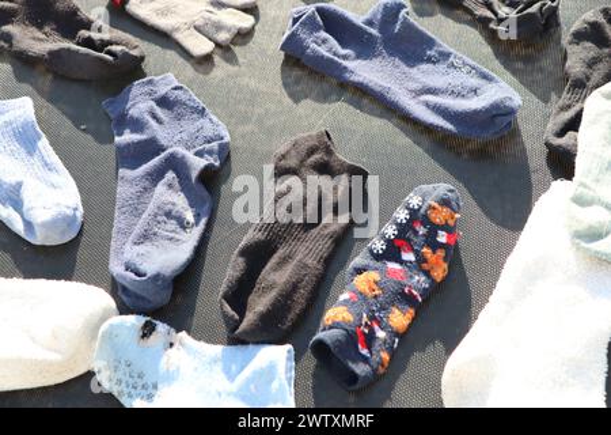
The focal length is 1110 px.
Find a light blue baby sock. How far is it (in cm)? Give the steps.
Pixel: (189, 369)
Edges: (94, 356), (292, 384)
Size in the image = √((292 - 94)² + (384 - 356)²) = 200 px
Real size ≈ 14.4 cm
Depth = focal length · real size / size in the image = 1110 · 14.4 / 200 = 79.9 cm
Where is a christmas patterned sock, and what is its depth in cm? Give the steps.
Pixel: (389, 287)
Edges: (337, 379), (448, 186)
Size in the image = √((448 - 337)² + (379 - 186)²) = 223 px
Real size ≈ 16.4 cm
Depth = focal length · real size / size in the image = 1110 · 16.4 / 223 = 81.6 cm
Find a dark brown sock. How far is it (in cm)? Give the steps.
Pixel: (283, 252)
Edges: (247, 341), (329, 135)
Size in the image = √((329 - 247)² + (341 - 135)²) = 222 px
Real size ≈ 16.6 cm
Depth = focal length · real size / size in the image = 1110 · 16.6 / 222 = 83.0 cm
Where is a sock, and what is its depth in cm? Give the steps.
Pixel: (159, 186)
Edges: (145, 309), (170, 75)
Size in the image = √((170 - 145)² + (309 - 75)²) = 235 px
Real size ≈ 18.6 cm
Depth = focal length · real size / size in the image = 1110 · 18.6 / 235 = 87.9 cm
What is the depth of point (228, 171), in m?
0.894
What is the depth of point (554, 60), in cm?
93.8
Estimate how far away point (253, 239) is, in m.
0.836
